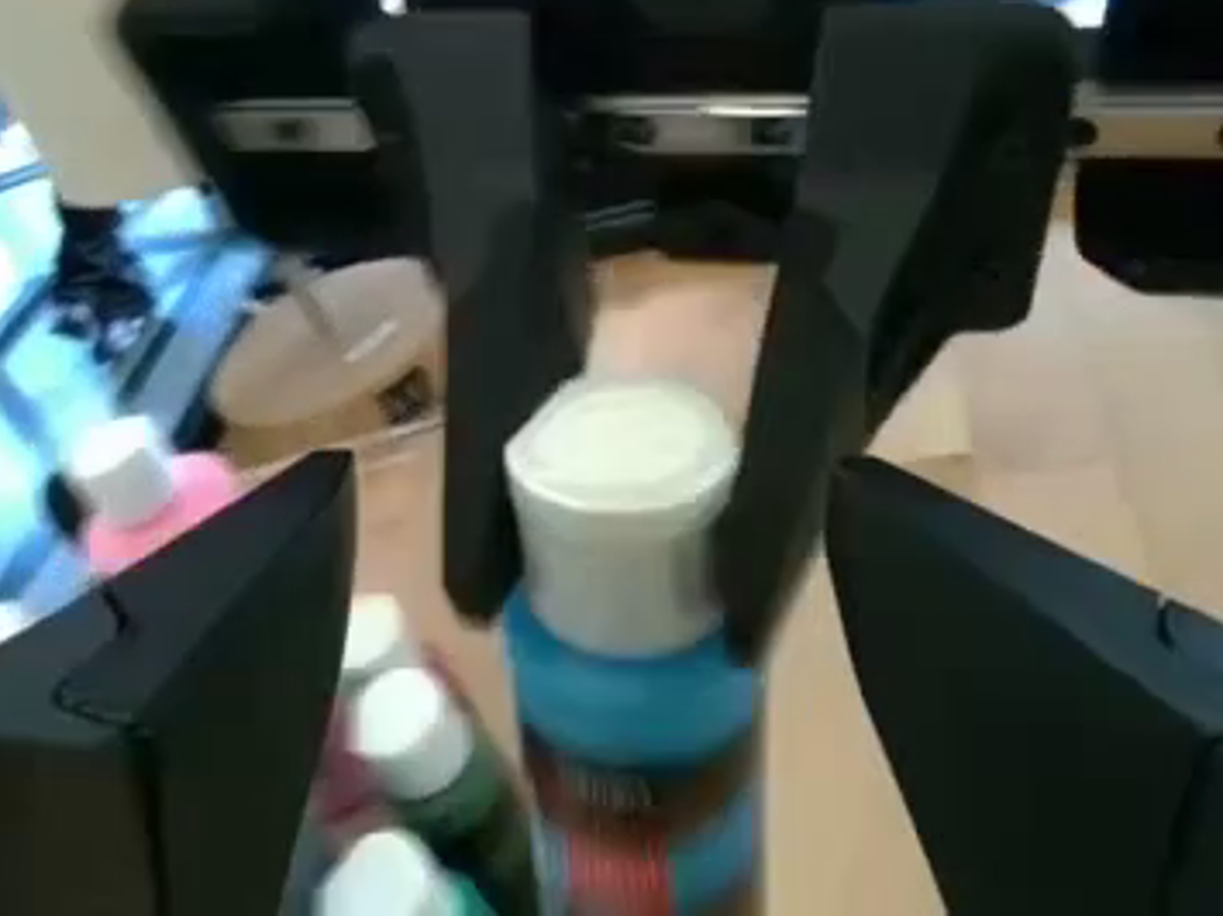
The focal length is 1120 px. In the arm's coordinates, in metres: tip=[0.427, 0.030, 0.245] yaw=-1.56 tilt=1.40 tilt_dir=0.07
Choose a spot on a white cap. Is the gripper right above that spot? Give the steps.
White cap: at (614, 542)
Spot straight below the gripper: (647, 646)
Gap right in the picture: about 0.000 m
Gap up in the picture: about 0.004 m
Picture right, in the arm's axes = (cos(yaw), sin(yaw)) = (cos(-1.56), sin(-1.56)) = (0.011, -1.000)
Picture up, in the arm's axes = (-sin(yaw), cos(yaw)) = (1.000, 0.011)
Move = gap right * picture right + gap up * picture up = 0.000 * (0.011, -1.000) + 0.004 * (1.000, 0.011) = (0.004, 0.000) m
New position = tip + move = (0.427, 0.030) + (0.004, 0.000) = (0.431, 0.030) m
Length of the move = sqrt(0.004^2 + 0.000^2) = 0.004 m
Lined up (within 0.02 m)? 0.004 < 0.02, so yes
